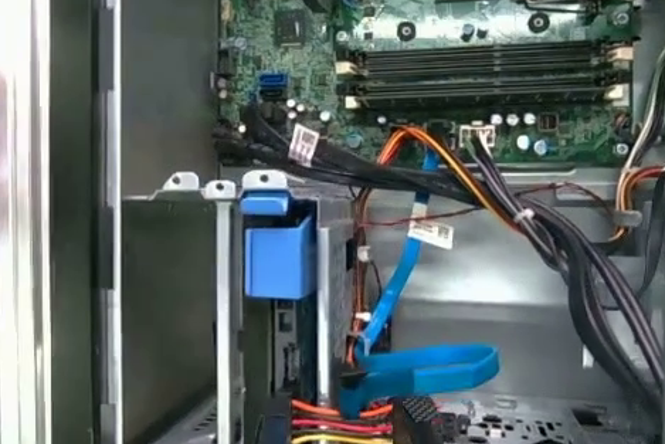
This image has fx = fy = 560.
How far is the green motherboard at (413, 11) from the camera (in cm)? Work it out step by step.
Real size ≈ 24.5 cm
Edge pixels: (221, 11), (637, 11)
Size in the image = 637 - 221 = 416 px
Depth = focal length · real size / size in the image = 560 · 24.5 / 416 = 33.0 cm
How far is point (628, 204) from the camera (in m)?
0.29
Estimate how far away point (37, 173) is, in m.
0.42
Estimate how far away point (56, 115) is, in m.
0.21
